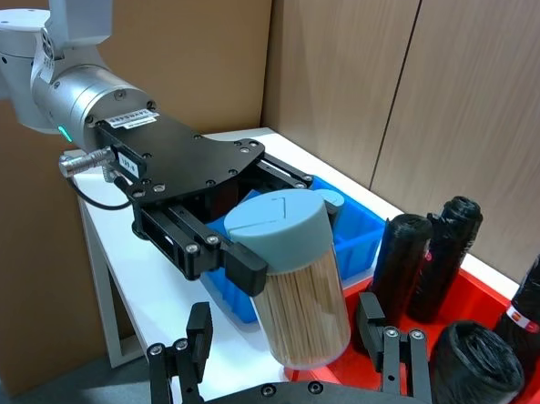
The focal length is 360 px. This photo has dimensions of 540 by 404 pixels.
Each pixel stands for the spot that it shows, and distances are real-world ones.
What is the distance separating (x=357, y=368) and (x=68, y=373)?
0.94 m

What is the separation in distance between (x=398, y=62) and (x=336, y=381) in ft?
1.73

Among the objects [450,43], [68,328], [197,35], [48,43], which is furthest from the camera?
[68,328]

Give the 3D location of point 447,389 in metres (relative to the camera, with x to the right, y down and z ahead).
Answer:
(0.106, 0.112, 0.212)

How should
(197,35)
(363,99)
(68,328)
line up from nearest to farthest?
(363,99)
(197,35)
(68,328)

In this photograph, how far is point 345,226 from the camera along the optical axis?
1.742ft

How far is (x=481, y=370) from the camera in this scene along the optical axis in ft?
0.65

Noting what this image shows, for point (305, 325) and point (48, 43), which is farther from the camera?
point (48, 43)

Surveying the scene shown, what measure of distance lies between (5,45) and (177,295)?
0.975 ft

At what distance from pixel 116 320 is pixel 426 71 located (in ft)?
3.04

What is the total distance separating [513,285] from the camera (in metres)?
0.52

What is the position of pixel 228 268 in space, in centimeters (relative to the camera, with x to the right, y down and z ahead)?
(-1.8, 2.9, 15.8)

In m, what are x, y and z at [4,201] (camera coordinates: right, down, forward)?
(-0.504, -0.001, 0.683)

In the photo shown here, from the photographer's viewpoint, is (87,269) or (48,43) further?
(87,269)

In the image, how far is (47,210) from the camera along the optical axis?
737mm

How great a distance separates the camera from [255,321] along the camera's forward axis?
409mm

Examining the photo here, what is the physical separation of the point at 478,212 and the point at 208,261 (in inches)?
12.41

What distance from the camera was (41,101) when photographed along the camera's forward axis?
24.9 centimetres

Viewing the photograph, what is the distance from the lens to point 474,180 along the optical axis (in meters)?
0.54

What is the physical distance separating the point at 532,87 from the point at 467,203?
21.8cm

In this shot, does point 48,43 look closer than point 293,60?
Yes

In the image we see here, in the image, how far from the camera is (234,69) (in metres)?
0.85

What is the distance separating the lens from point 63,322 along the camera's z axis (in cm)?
89.8
